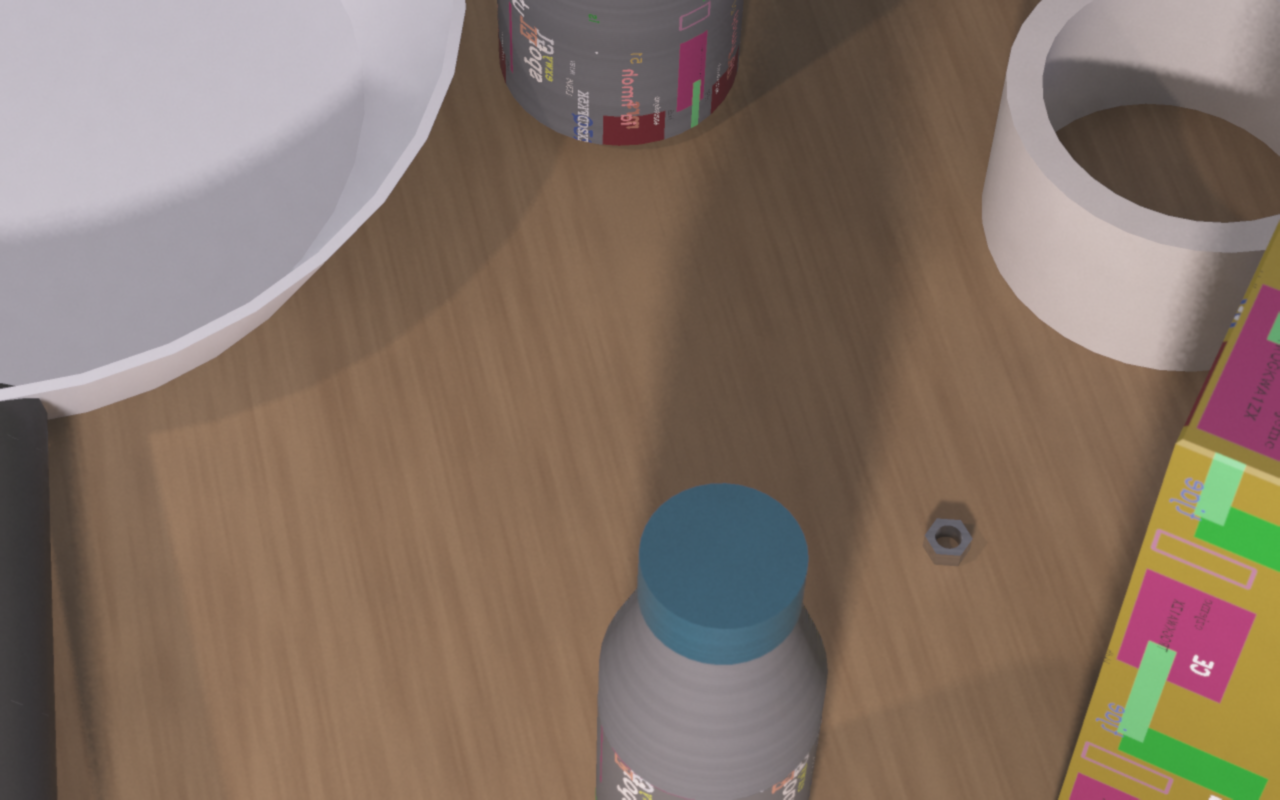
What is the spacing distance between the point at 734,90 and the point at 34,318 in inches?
7.41

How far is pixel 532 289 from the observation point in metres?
0.694

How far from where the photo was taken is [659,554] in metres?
0.497

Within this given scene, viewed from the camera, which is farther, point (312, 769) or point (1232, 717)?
point (312, 769)

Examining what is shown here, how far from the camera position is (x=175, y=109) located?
0.718 metres

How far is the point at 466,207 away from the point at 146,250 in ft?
0.263

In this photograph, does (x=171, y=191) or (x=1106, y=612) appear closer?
(x=1106, y=612)

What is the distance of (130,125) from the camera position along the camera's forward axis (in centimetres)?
71.5

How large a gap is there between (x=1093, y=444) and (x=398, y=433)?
6.52 inches

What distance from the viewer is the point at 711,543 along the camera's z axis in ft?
1.634

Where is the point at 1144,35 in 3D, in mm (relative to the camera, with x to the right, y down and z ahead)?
(127, -92, 709)

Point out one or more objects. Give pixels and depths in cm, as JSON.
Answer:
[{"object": "nut", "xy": [952, 532], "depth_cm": 65.5}]

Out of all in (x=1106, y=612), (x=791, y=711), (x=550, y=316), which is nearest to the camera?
(x=791, y=711)

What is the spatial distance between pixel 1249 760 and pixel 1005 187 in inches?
7.41

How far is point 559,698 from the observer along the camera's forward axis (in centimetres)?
63.1

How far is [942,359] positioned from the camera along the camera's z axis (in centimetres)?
68.5

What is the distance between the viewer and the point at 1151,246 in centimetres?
64.8

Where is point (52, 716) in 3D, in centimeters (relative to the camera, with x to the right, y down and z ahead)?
(-11.9, 6.4, 56.8)
